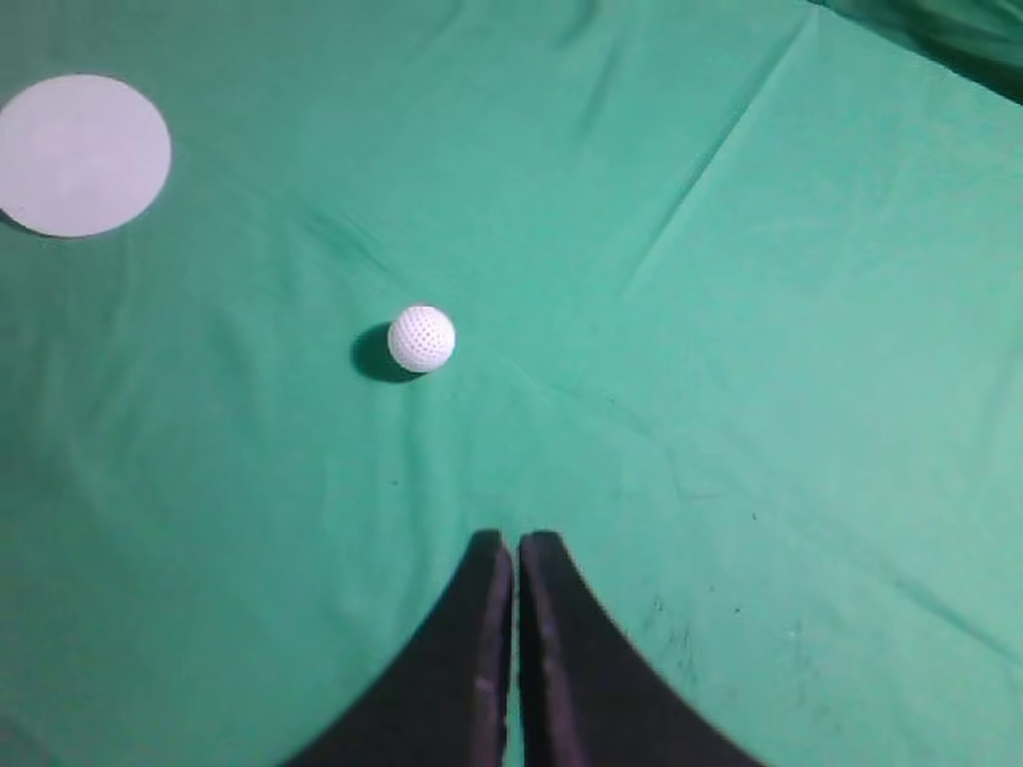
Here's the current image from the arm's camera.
So how far is the ball located at (422, 339) from the plate located at (80, 154) (m)? Tell me briefly. 0.29 meters or so.
Give me the width of the ball, please. Report lengths in m. Answer in a sentence. I'd put it at 0.04 meters.
Can you tell how far the plate is from the camera (m)? Tell me briefly. 0.54 meters, roughly.
